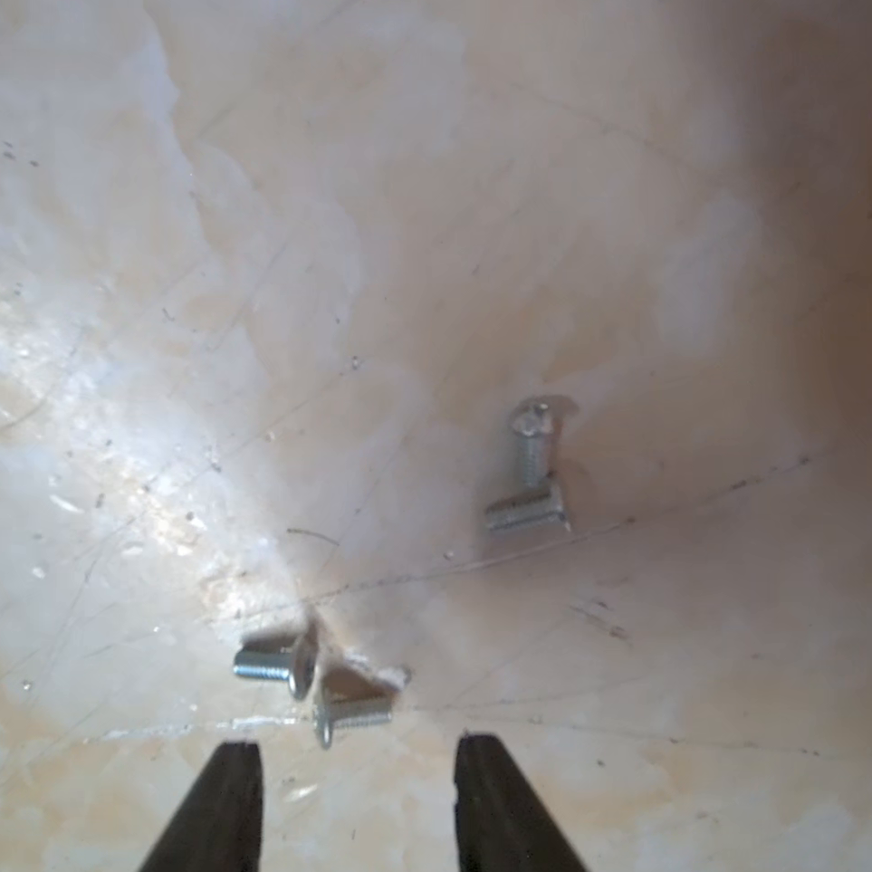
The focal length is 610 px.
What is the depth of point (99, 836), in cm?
14.8
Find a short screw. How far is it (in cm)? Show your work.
Location: (529, 508)
Opposite edges: (484, 520), (563, 501)
Size in the image = √((563 − 484)² + (520 − 501)²) = 81 px
True size ≈ 1.6 cm
Depth = focal length × true size / size in the image = 610 × 1.6 / 81 = 12.0 cm
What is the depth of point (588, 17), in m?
0.099
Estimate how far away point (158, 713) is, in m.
0.138
